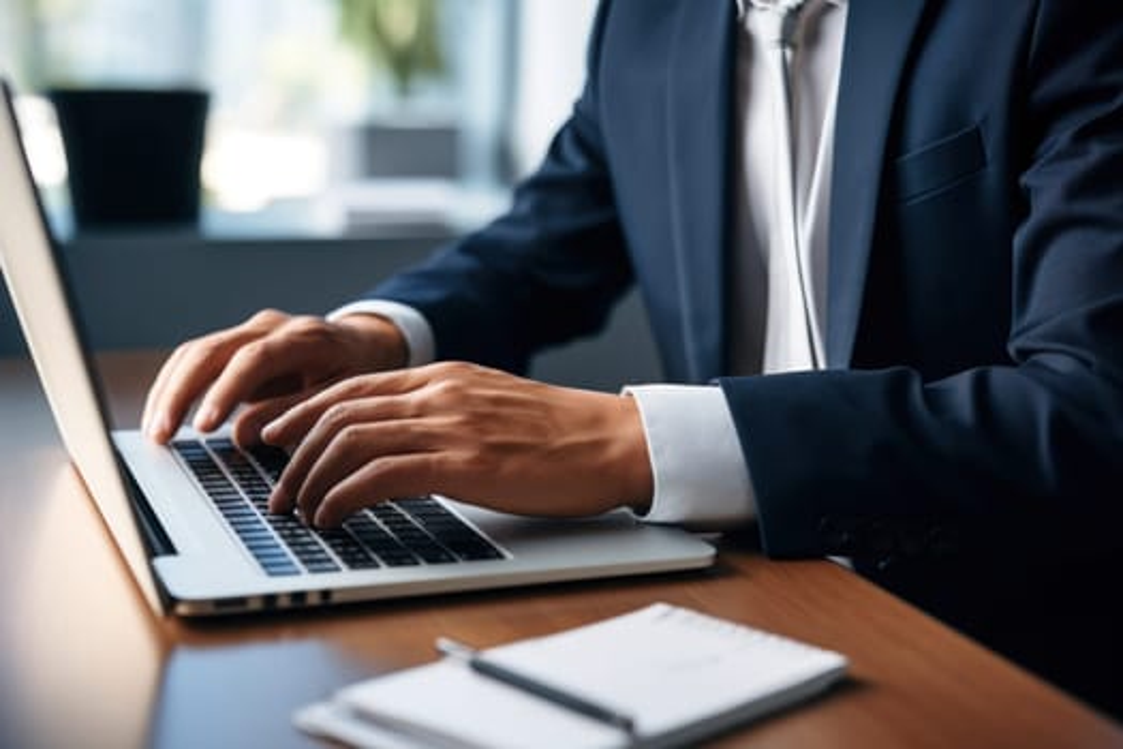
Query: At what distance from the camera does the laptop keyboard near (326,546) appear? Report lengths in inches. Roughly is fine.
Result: It's roughly 49 inches from the lens.
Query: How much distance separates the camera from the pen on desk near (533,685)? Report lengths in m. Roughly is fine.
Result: Approximately 1.06 metres.
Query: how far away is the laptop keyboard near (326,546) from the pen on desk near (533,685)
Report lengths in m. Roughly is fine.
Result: Estimated: 0.23 metres.
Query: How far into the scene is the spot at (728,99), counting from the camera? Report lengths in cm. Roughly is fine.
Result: The depth is 171 centimetres.
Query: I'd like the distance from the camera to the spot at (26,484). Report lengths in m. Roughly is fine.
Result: 1.43 metres.
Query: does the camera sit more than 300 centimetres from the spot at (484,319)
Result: No.
